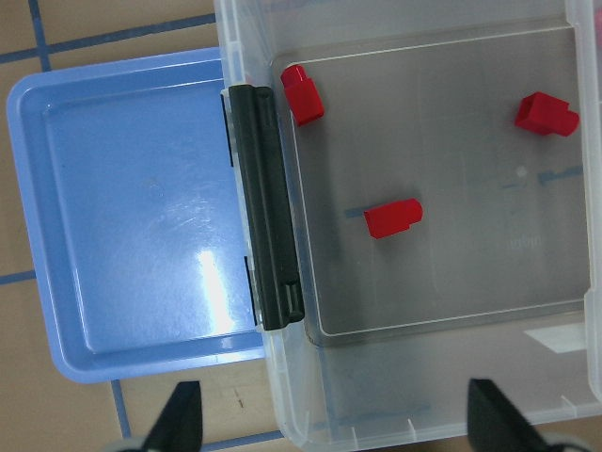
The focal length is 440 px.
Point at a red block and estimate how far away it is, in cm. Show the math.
Pixel: (389, 218)
Edge pixels: (368, 225), (421, 209)
Span in the image = √((421 - 368)² + (225 - 209)²) = 55 px
Actual span ≈ 6.0 cm
Depth = focal length · actual span / span in the image = 440 · 6.0 / 55 = 48.0 cm
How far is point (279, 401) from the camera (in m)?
0.329
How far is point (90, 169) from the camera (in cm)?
48.9
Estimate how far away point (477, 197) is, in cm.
49.4
